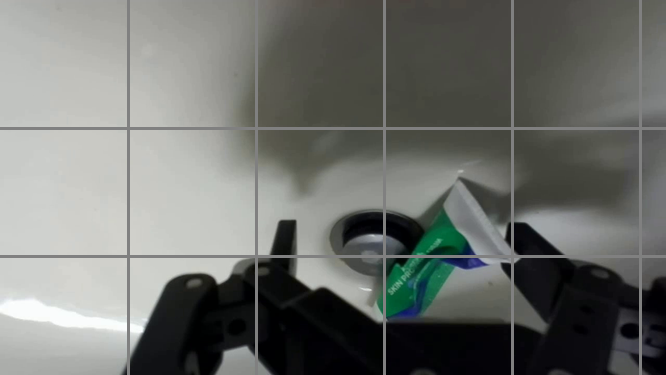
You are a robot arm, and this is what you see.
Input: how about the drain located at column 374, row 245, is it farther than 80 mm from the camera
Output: Yes.
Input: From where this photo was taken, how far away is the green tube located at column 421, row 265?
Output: The camera is 176 mm from the green tube located at column 421, row 265.
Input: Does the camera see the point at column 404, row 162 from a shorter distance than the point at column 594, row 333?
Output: No.
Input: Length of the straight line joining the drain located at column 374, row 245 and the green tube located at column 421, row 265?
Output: Best guess: 24 mm.
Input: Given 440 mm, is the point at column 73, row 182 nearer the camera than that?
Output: Yes.
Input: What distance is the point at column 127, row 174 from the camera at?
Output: Around 176 mm.
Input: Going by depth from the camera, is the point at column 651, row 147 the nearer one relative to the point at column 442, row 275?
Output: Yes.
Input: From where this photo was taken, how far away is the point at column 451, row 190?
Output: Close to 156 mm.
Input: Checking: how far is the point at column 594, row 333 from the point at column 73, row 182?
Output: Straight line: 206 mm.
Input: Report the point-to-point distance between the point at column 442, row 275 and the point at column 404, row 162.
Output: Somewhere around 64 mm.
